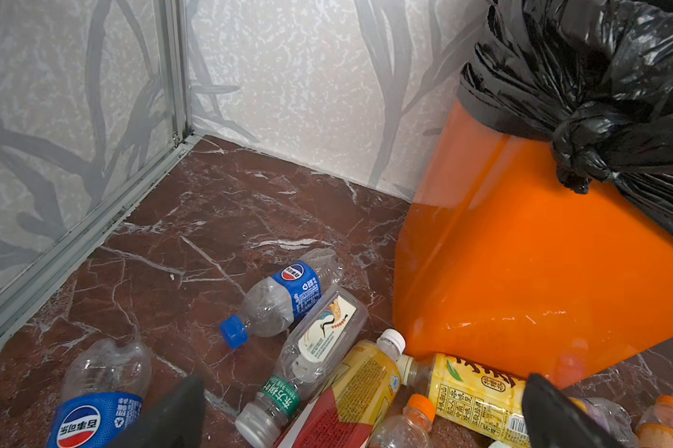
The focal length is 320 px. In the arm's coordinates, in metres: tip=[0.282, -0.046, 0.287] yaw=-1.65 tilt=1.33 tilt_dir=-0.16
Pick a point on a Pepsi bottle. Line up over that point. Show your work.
Pepsi bottle: at (95, 417)
Spot straight below the gripper: below the picture
Offset right in the picture ≈ -0.141 m
Offset up in the picture ≈ 0.054 m
Picture right, in the arm's axes = (cos(yaw), sin(yaw)) = (cos(-1.65), sin(-1.65)) = (-0.079, -0.997)
Picture up, in the arm's axes = (-sin(yaw), cos(yaw)) = (0.997, -0.079)
Move = offset right · picture right + offset up · picture up = -0.141 · (-0.079, -0.997) + 0.054 · (0.997, -0.079) = (0.065, 0.136) m
Goal = tip + move = (0.282, -0.046) + (0.065, 0.136) = (0.347, 0.090) m
Distance to move = √(0.065² + 0.136²) = 0.151 m
Already lined up (within 0.02 m)? 0.151 ≥ 0.02, so no
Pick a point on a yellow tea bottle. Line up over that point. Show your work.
Yellow tea bottle: at (476, 393)
Spot straight below the gripper: below the picture
Offset right in the picture ≈ 0.195 m
Offset up in the picture ≈ 0.099 m
Picture right, in the arm's axes = (cos(yaw), sin(yaw)) = (cos(-1.65), sin(-1.65)) = (-0.079, -0.997)
Picture up, in the arm's axes = (-sin(yaw), cos(yaw)) = (0.997, -0.079)
Move = offset right · picture right + offset up · picture up = 0.195 · (-0.079, -0.997) + 0.099 · (0.997, -0.079) = (0.083, -0.202) m
Goal = tip + move = (0.282, -0.046) + (0.083, -0.202) = (0.365, -0.248) m
Distance to move = √(0.083² + (-0.202)²) = 0.218 m
Already lined up (within 0.02 m)? 0.218 ≥ 0.02, so no
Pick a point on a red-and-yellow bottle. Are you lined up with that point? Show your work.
Red-and-yellow bottle: at (337, 422)
Spot straight below the gripper: below the picture
Offset right in the picture ≈ 0.046 m
Offset up in the picture ≈ 0.063 m
Picture right, in the arm's axes = (cos(yaw), sin(yaw)) = (cos(-1.65), sin(-1.65)) = (-0.079, -0.997)
Picture up, in the arm's axes = (-sin(yaw), cos(yaw)) = (0.997, -0.079)
Move = offset right · picture right + offset up · picture up = 0.046 · (-0.079, -0.997) + 0.063 · (0.997, -0.079) = (0.059, -0.051) m
Goal = tip + move = (0.282, -0.046) + (0.059, -0.051) = (0.341, -0.097) m
Distance to move = √(0.059² + (-0.051)²) = 0.078 m
Lined up (within 0.02 m)? 0.078 ≥ 0.02, so no
